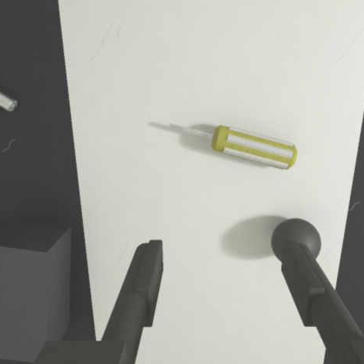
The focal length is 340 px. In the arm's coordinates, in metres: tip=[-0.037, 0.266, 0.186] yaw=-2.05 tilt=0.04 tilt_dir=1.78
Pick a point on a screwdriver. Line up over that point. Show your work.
Screwdriver: pixel (249, 145)
Going straight down, the gripper lands at: (218, 172)
Gap right in the picture ~ 0.022 m
Gap up in the picture ~ 0.027 m
Picture right, in the arm's axes = (cos(yaw), sin(yaw)) = (cos(-2.05), sin(-2.05)) = (-0.461, -0.887)
Picture up, in the arm's axes = (-sin(yaw), cos(yaw)) = (0.887, -0.461)
Move = gap right * picture right + gap up * picture up = 0.022 * (-0.461, -0.887) + 0.027 * (0.887, -0.461) = (0.014, -0.032) m
Goal = tip + move = (-0.037, 0.266) + (0.014, -0.032) = (-0.023, 0.234) m
Distance to move = sqrt(0.014**2 + (-0.032)**2) = 0.035 m
Lined up before moving (within 0.02 m)? 0.035 >= 0.02, so no
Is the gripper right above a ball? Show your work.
Ball: pixel (298, 233)
Going straight down, the gripper lands at: (218, 172)
Gap right in the picture ~ 0.061 m
Gap up in the picture ~ -0.038 m
Picture right, in the arm's axes = (cos(yaw), sin(yaw)) = (cos(-2.05), sin(-2.05)) = (-0.461, -0.887)
Picture up, in the arm's axes = (-sin(yaw), cos(yaw)) = (0.887, -0.461)
Move = gap right * picture right + gap up * picture up = 0.061 * (-0.461, -0.887) + (-0.038) * (0.887, -0.461) = (-0.062, -0.037) m
Goal = tip + move = (-0.037, 0.266) + (-0.062, -0.037) = (-0.099, 0.229) m
Distance to move = sqrt((-0.062)**2 + (-0.037)**2) = 0.072 m
Lined up (within 0.02 m)? 0.072 >= 0.02, so no
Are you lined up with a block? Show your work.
Block: pixel (26, 287)
Going straight down, the gripper lands at: (218, 172)
Gap right in the picture ~ -0.148 m
Gap up in the picture ~ -0.081 m
Picture right, in the arm's axes = (cos(yaw), sin(yaw)) = (cos(-2.05), sin(-2.05)) = (-0.461, -0.887)
Picture up, in the arm's axes = (-sin(yaw), cos(yaw)) = (0.887, -0.461)
Move = gap right * picture right + gap up * picture up = -0.148 * (-0.461, -0.887) + (-0.081) * (0.887, -0.461) = (-0.004, 0.169) m
Goal = tip + move = (-0.037, 0.266) + (-0.004, 0.169) = (-0.041, 0.435) m
Distance to move = sqrt((-0.004)**2 + 0.169**2) = 0.169 m
Lined up (within 0.02 m)? 0.169 >= 0.02, so no
